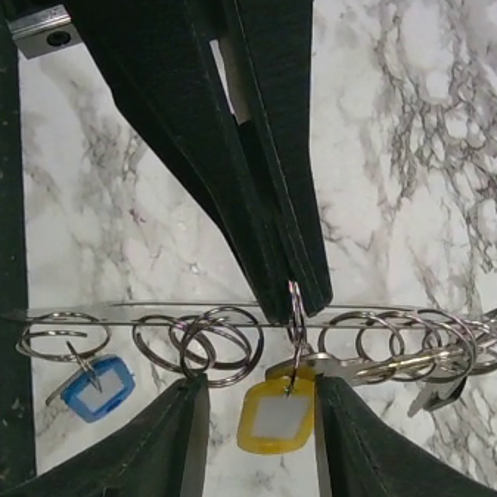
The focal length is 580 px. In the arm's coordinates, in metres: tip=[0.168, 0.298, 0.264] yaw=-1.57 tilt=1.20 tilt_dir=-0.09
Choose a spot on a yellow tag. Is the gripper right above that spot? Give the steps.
Yellow tag: pixel (275, 425)
Where the gripper would land: (254, 395)
Error right in the image ≈ 0.008 m
Error up in the image ≈ -0.006 m
Image right, in the arm's axes = (cos(yaw), sin(yaw)) = (cos(-1.57), sin(-1.57)) = (0.001, -1.000)
Image up, in the arm's axes = (-sin(yaw), cos(yaw)) = (1.000, 0.001)
Move = error right × image right + error up × image up = 0.008 × (0.001, -1.000) + (-0.006) × (1.000, 0.001) = (-0.006, -0.008) m
Goal = tip + move = (0.168, 0.298) + (-0.006, -0.008) = (0.162, 0.290) m
Length of the move = √((-0.006)² + (-0.008)²) = 0.010 m
Lined up (within 0.02 m)? 0.010 < 0.02, so yes
